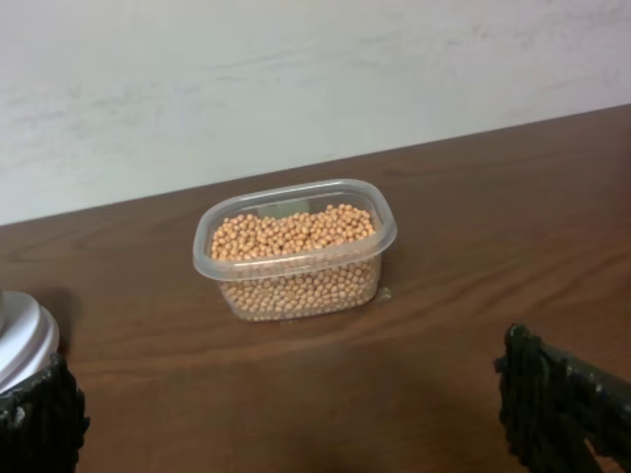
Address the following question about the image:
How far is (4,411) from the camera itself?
7.0 centimetres

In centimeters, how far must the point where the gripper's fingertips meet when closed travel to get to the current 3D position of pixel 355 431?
19.5

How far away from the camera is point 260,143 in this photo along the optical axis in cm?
59.3

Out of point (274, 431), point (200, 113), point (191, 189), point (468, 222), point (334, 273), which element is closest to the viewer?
point (274, 431)

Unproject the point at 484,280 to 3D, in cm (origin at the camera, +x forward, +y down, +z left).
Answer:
(36.9, 3.7, -14.0)

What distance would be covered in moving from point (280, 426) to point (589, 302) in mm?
245

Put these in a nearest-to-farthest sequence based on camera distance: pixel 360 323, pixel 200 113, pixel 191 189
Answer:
pixel 360 323 → pixel 200 113 → pixel 191 189

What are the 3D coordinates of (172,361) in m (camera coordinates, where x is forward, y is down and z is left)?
(0.330, 0.100, 0.114)

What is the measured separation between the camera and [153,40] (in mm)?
502

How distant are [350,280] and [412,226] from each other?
0.152 metres

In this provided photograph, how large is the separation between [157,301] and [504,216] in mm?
355

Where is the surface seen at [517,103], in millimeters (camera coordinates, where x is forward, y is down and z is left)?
(624, -188, -282)

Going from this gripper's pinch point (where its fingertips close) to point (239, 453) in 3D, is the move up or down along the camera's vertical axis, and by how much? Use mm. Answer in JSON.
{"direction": "down", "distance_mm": 101}

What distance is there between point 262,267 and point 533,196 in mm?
324

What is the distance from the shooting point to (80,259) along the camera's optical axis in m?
0.480

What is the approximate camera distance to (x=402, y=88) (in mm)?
586

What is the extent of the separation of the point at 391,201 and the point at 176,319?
0.894 ft

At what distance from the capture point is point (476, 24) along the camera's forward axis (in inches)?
22.02

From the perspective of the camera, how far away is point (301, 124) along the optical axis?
588 mm

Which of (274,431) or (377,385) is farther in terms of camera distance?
(377,385)

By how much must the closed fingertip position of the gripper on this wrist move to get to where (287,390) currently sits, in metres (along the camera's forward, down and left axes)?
(0.202, 0.073, 0.011)

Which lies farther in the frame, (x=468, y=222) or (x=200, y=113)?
(x=200, y=113)

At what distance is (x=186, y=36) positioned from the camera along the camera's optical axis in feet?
1.662

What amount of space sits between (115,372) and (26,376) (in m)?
0.064

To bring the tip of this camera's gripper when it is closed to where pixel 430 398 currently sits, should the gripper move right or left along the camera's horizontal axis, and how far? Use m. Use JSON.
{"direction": "right", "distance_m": 0.082}

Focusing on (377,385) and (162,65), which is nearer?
(377,385)

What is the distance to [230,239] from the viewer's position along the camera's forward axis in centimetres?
36.1
